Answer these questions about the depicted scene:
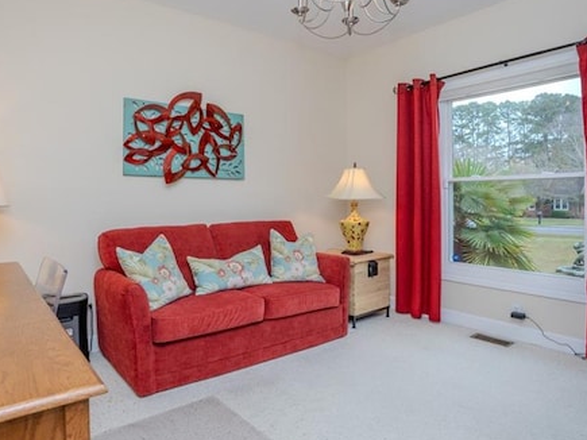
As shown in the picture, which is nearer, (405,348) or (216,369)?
(216,369)

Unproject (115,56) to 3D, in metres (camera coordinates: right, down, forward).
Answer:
(-1.30, -1.20, 2.94)

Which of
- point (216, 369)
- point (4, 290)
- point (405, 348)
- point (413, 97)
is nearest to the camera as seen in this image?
point (4, 290)

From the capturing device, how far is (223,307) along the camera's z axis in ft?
8.29

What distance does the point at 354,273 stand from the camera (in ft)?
11.6

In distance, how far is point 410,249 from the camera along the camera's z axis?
12.7 feet

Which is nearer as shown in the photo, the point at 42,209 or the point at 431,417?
the point at 431,417

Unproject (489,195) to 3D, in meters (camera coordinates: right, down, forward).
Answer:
(1.61, -0.21, 3.54)

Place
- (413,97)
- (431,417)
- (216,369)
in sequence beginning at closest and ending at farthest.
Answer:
(431,417) < (216,369) < (413,97)

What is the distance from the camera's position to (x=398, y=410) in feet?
7.16

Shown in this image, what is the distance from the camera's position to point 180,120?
3.23m

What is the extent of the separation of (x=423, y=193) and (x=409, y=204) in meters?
0.20

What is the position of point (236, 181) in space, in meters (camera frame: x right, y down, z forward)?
(-0.50, -0.34, 3.63)

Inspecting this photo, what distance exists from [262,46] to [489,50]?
1903 mm

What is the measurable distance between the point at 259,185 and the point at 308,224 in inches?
28.0

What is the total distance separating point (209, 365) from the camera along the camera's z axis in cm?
251

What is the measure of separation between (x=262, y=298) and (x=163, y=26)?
2.23m

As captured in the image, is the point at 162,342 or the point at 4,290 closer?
the point at 4,290

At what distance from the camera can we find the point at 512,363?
111 inches

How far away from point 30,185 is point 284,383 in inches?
80.4

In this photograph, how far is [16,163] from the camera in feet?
8.49

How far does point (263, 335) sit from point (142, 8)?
255cm

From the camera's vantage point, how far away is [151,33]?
10.2 feet
